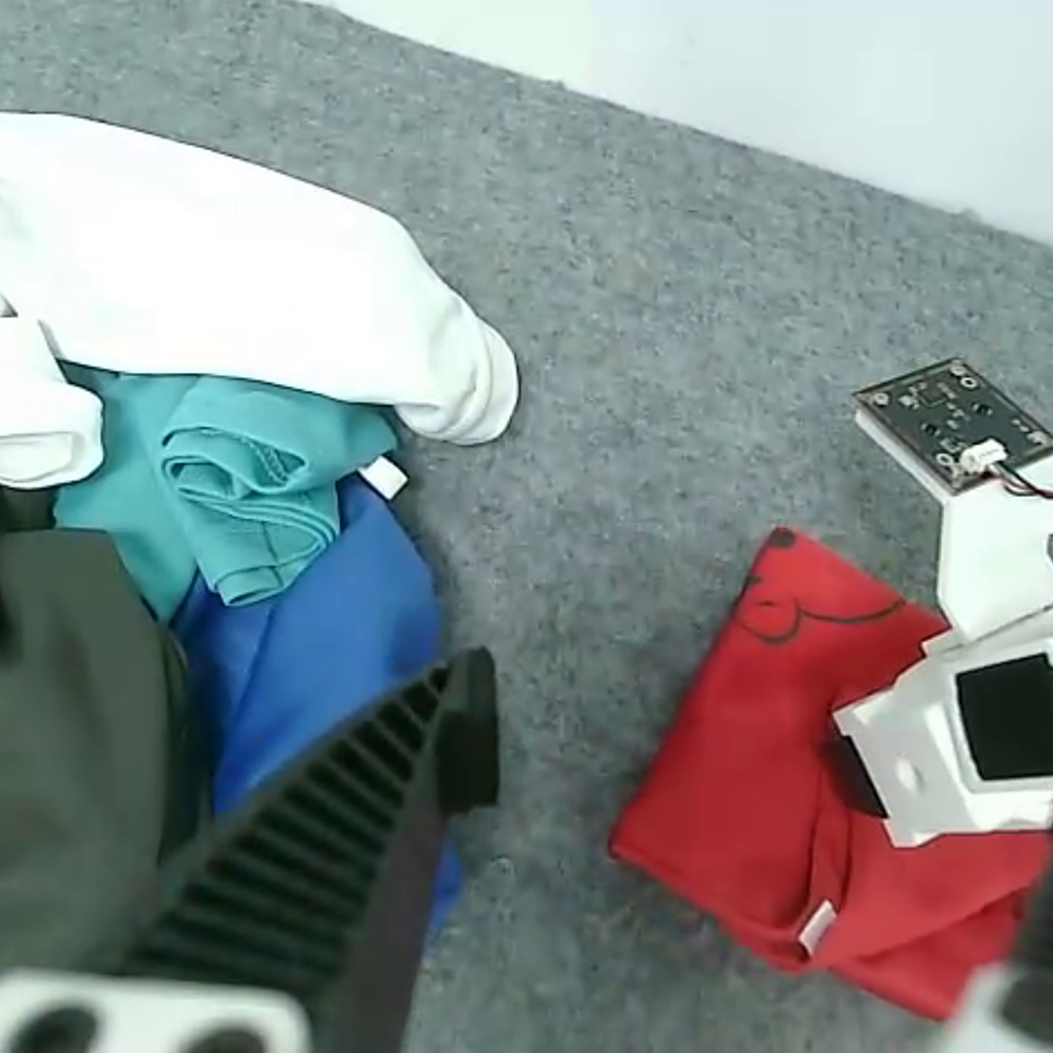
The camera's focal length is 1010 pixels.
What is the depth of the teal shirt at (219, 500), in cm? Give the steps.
Physical size ~ 7.6 cm
Edges: (62, 488), (338, 510)
Apparent size = sqrt((338 - 62)**2 + (510 - 488)**2) = 277 px
Distance = focal length * physical size / apparent size = 1010 * 7.6 / 277 = 27.7 cm
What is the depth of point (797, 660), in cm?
35.2
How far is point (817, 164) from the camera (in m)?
0.49
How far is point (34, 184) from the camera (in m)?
0.29
